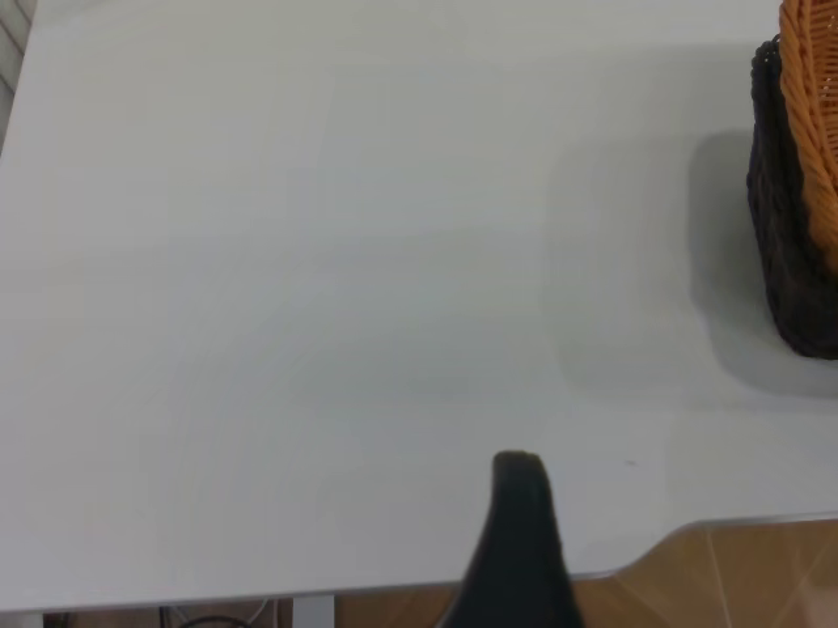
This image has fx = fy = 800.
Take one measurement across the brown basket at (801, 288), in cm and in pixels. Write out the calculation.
Real span ≈ 19.0 cm
Edges: (756, 51), (815, 357)
Span in pixels = √((815 − 756)² + (357 − 51)²) = 312 px
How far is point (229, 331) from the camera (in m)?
0.527
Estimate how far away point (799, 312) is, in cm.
45.5
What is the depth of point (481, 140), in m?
0.593
